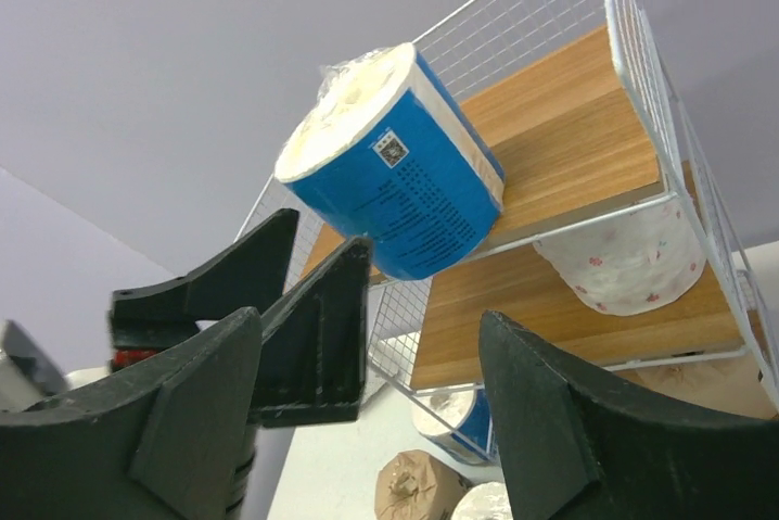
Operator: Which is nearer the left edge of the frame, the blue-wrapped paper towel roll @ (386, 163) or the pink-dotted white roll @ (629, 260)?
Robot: The blue-wrapped paper towel roll.
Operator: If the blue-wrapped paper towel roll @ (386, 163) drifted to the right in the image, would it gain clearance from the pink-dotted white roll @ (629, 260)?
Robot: No.
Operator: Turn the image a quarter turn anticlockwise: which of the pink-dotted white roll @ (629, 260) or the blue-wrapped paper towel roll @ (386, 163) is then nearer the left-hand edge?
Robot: The blue-wrapped paper towel roll.
